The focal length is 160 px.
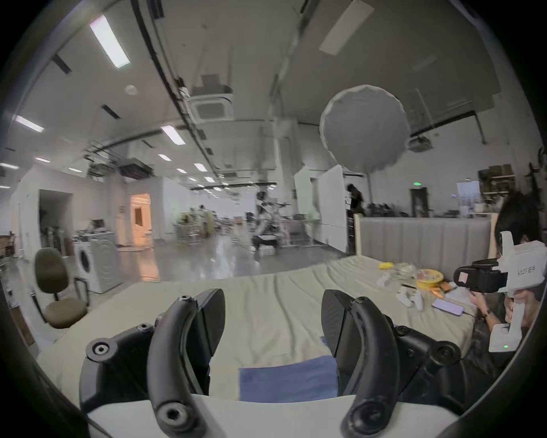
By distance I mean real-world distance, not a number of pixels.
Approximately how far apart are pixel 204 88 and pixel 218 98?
420 millimetres

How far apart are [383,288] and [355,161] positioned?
1.127m

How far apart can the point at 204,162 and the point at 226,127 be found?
6.371ft

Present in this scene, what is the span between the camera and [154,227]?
565.3 cm

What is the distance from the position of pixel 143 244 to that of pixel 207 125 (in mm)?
5775

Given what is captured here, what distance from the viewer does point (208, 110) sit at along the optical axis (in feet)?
9.162

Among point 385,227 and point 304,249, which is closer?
point 385,227

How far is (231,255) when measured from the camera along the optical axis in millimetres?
3867

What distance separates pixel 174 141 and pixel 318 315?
5.402 metres

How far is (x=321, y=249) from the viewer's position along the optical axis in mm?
3705

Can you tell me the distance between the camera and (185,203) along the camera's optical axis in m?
6.847

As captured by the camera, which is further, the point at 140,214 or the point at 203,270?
the point at 140,214

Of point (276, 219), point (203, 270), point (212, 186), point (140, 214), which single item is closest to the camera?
point (203, 270)

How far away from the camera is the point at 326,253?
3.281 metres

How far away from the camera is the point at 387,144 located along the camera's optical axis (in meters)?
1.107

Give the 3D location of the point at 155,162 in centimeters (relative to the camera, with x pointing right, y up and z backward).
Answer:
(-547.0, 263.9, -591.8)

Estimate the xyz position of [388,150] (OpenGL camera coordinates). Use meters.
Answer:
(1.036, 0.627, -1.136)

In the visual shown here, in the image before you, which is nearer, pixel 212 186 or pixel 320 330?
pixel 320 330

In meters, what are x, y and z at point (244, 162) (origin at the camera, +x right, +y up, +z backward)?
(-1.496, 2.962, -7.926)

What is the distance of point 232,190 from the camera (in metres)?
7.434

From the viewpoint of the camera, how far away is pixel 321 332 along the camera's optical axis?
1.603 ft

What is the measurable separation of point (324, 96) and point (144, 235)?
29.044 ft

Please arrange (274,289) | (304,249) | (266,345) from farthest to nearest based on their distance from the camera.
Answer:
(304,249)
(274,289)
(266,345)
